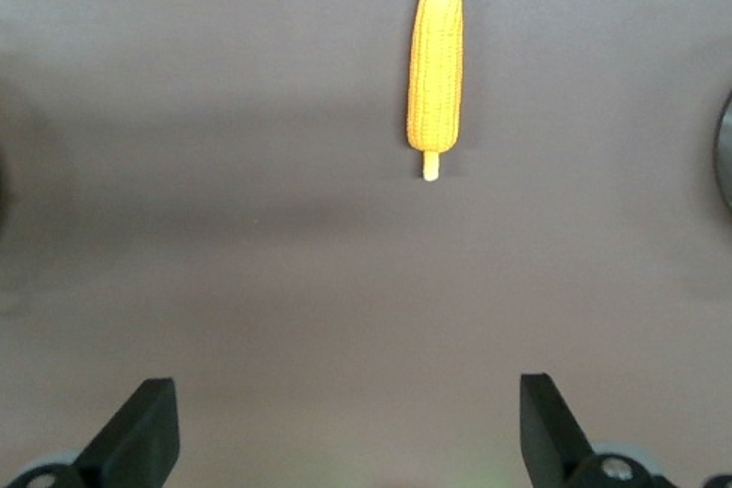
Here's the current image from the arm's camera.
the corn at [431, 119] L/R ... right
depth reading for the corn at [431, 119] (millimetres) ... 538
